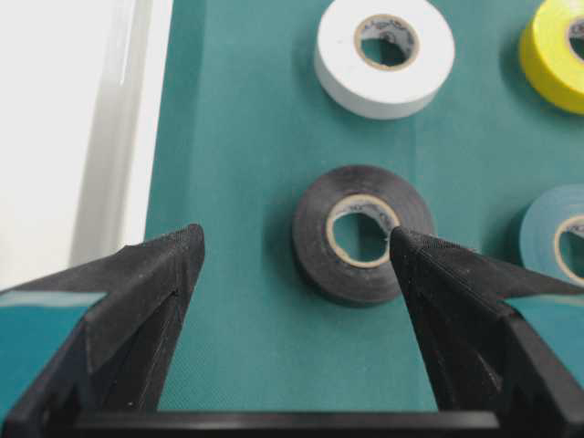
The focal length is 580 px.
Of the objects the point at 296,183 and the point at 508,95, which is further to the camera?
the point at 508,95

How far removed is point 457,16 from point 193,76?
0.163 meters

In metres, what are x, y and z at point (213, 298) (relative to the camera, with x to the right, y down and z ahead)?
(-0.033, 0.040, 0.280)

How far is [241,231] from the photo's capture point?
29.3 centimetres

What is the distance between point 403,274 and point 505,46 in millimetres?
239

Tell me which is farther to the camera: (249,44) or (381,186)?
(249,44)

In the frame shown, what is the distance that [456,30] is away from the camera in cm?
34.5

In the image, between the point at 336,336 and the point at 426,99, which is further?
the point at 426,99

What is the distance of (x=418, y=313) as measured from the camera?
14.8 cm

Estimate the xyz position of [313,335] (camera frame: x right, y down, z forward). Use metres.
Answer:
(0.015, 0.058, 0.279)

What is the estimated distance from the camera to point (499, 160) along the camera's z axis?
1.051 feet

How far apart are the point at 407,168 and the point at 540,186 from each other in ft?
0.245

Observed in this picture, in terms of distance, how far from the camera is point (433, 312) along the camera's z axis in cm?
13.7

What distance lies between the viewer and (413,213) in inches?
11.21

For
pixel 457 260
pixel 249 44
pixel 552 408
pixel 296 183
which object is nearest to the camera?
pixel 552 408

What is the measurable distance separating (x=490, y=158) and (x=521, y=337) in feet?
0.819

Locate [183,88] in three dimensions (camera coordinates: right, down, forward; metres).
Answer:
(-0.053, -0.069, 0.315)

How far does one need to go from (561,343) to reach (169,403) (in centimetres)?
20.9

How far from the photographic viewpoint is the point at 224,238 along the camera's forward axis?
0.290 meters

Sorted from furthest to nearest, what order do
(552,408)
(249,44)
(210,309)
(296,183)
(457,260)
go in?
(249,44) > (296,183) > (210,309) > (457,260) > (552,408)

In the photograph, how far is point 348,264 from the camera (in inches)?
10.78

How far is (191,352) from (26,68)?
17.4 cm

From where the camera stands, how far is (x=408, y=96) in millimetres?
306
